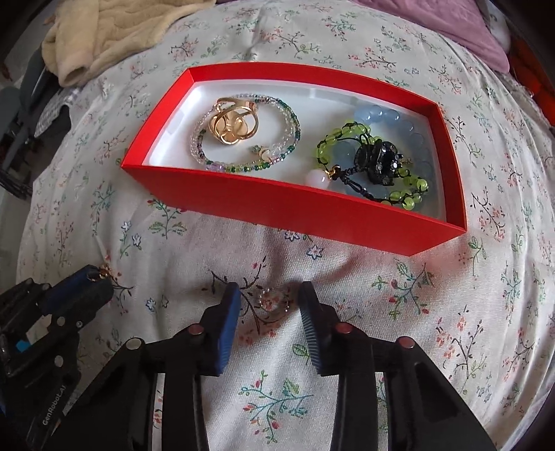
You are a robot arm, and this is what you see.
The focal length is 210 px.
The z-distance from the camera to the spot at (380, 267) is 117 mm.
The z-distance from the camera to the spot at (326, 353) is 67 mm.
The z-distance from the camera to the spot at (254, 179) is 79 mm.
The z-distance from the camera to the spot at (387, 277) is 115 mm.
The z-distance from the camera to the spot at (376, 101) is 106 mm.
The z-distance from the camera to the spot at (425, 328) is 98 mm.
